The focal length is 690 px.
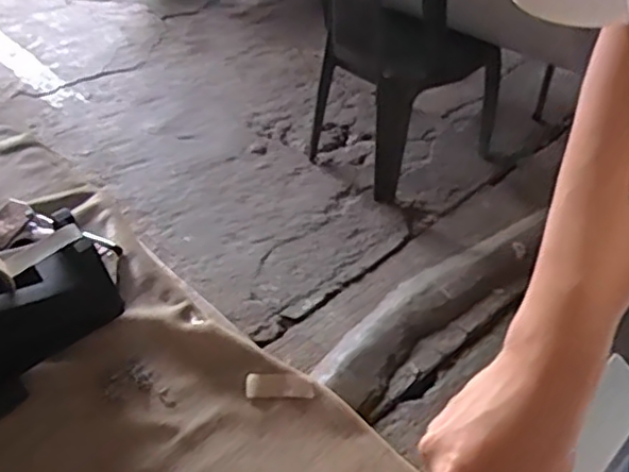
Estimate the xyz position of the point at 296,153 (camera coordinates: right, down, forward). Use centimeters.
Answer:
(-5.6, -25.5, 214.7)

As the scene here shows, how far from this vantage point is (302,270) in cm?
176.3

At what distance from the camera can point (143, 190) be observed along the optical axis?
1.989 meters

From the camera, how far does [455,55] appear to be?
1779mm

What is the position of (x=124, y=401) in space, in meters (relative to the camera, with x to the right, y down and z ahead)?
(-0.155, 0.135, 0.558)

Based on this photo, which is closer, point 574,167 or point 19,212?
point 574,167

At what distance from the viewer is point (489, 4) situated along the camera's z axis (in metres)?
1.751

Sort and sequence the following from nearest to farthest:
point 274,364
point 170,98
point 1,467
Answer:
point 1,467 → point 274,364 → point 170,98

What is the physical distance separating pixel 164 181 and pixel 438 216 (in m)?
0.794

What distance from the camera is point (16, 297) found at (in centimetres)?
52.9

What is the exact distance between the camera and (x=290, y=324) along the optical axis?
1647mm

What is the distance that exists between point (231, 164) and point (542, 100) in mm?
967

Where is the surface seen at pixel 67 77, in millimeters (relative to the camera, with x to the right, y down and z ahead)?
(-930, -600, 2497)

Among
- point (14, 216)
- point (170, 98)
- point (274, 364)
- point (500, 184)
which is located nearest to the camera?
point (274, 364)

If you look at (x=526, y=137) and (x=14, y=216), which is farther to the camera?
(x=526, y=137)

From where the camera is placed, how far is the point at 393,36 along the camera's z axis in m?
1.701

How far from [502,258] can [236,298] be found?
649 millimetres

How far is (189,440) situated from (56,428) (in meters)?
0.105

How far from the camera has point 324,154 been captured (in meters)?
2.157

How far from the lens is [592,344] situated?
1.363ft

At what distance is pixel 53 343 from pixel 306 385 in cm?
21.3

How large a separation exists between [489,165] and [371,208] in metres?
0.386
